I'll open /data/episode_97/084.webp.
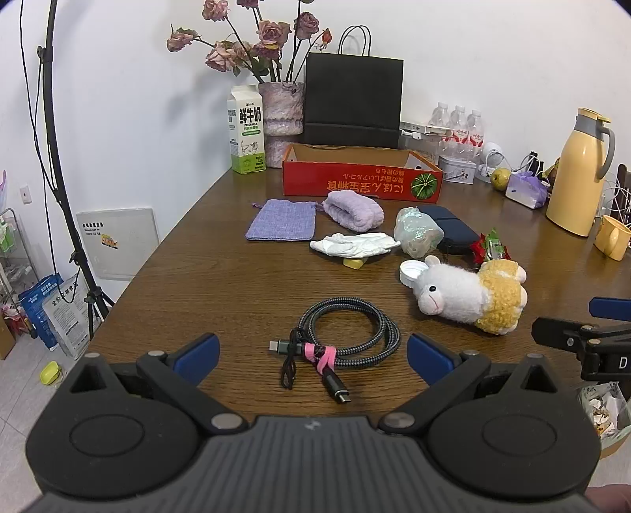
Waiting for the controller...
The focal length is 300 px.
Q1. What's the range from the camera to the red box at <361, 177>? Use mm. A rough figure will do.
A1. ~545 mm

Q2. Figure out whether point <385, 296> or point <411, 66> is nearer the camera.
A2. point <385, 296>

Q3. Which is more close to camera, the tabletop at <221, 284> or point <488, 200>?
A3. the tabletop at <221, 284>

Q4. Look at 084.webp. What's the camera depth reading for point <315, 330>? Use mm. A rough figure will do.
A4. ~267 mm

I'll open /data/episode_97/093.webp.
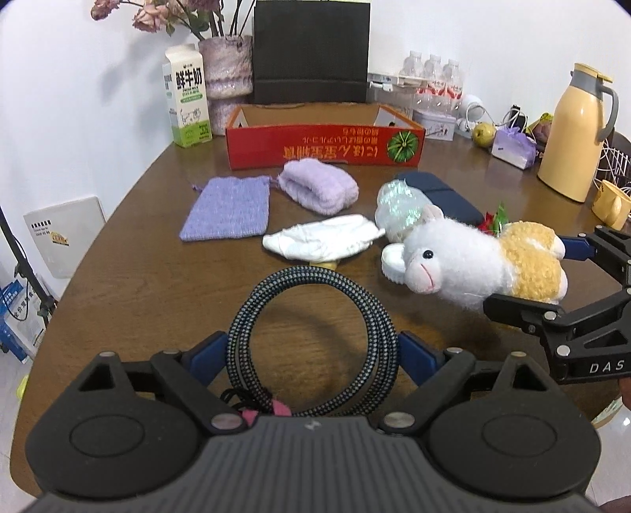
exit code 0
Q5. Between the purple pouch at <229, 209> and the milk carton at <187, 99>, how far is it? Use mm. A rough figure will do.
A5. ~355 mm

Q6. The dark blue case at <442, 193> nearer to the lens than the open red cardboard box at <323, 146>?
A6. yes

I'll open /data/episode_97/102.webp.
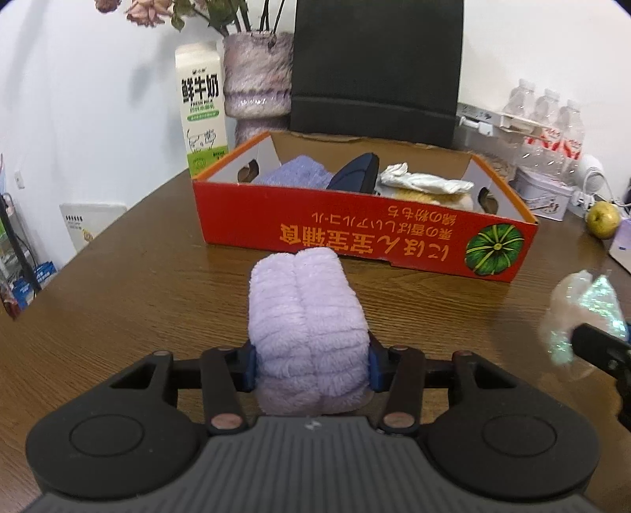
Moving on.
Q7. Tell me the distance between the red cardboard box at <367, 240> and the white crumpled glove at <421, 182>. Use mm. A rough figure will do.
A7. ~78 mm

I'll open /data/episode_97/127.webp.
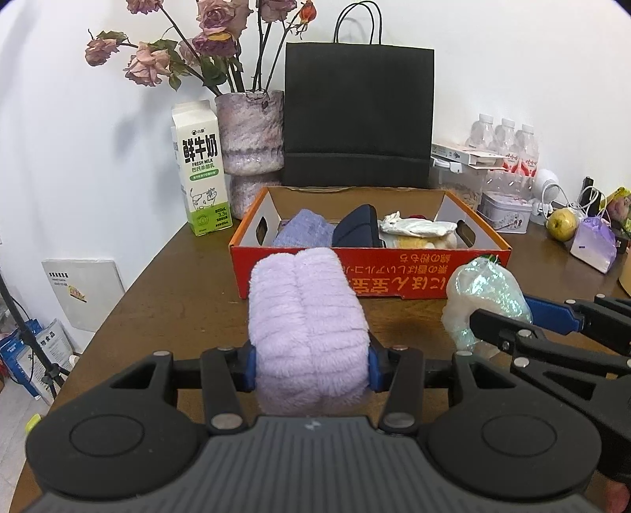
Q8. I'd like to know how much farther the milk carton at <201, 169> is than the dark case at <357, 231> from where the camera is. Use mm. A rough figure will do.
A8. ~86 mm

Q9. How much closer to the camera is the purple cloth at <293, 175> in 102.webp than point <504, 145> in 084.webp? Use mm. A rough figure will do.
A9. 449 mm

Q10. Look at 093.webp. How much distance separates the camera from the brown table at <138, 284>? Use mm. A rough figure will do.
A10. ~244 mm

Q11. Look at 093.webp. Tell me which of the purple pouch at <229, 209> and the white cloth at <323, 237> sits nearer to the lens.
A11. the white cloth

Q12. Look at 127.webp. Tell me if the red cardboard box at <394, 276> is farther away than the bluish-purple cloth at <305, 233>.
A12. no

